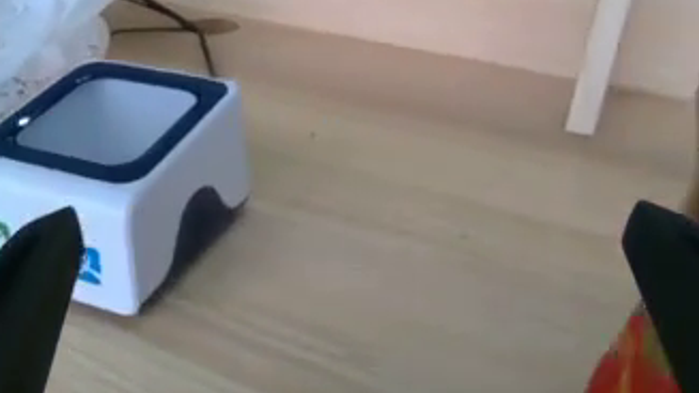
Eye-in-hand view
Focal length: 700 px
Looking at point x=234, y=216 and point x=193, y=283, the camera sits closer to point x=193, y=283.
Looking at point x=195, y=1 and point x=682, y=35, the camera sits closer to point x=682, y=35.
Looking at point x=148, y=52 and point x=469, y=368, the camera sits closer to point x=469, y=368.
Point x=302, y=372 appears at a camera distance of 273 mm.
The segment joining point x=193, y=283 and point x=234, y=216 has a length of 58 mm.
